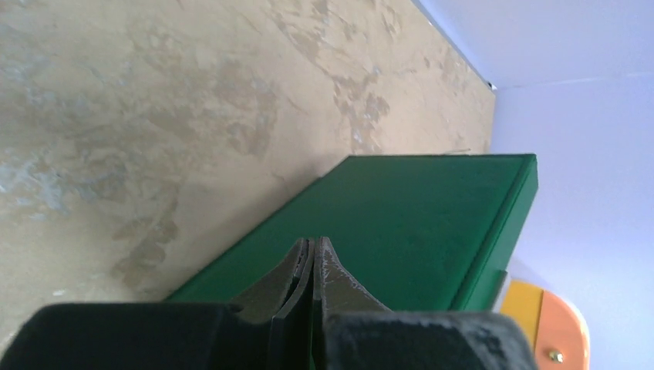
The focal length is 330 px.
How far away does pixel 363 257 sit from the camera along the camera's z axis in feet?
0.688

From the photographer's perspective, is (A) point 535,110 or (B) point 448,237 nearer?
(B) point 448,237

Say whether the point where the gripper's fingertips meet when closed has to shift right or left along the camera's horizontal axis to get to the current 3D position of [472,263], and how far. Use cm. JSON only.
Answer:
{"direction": "right", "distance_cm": 8.2}

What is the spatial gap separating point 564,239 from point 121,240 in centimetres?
88.0

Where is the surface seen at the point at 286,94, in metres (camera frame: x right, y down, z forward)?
(-0.048, -0.099, 0.348)

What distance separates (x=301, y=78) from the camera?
1.189 feet

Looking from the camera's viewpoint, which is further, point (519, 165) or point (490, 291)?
point (519, 165)

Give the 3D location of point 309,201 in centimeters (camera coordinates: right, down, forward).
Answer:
(-2.1, 1.3, 31.9)

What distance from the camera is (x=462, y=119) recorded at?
0.716 m

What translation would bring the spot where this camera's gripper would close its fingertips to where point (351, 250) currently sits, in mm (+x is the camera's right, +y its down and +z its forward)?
(21, 17, 72)

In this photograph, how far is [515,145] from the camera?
861 mm

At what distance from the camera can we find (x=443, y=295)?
0.162 meters

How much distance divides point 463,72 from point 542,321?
20.56 inches

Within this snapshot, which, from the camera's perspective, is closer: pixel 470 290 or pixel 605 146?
pixel 470 290

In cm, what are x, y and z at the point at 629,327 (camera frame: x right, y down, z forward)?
(61.6, 28.9, 67.9)

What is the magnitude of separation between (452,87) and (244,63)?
1.611ft

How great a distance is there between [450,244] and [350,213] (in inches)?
3.74

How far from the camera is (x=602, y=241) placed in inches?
28.45

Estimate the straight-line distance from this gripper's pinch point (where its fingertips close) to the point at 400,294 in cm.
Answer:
5.8

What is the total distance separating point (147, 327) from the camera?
3.2 cm

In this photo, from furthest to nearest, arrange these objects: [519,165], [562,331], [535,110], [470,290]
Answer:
[535,110] > [562,331] > [519,165] > [470,290]

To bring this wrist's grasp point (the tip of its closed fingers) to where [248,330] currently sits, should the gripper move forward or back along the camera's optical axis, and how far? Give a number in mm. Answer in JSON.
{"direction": "back", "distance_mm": 107}

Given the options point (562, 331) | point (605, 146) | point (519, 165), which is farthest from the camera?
point (605, 146)

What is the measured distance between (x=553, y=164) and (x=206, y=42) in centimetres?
83.5

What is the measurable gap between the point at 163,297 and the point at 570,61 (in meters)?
0.876

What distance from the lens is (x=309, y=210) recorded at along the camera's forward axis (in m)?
0.303

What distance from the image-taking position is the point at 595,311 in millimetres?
715
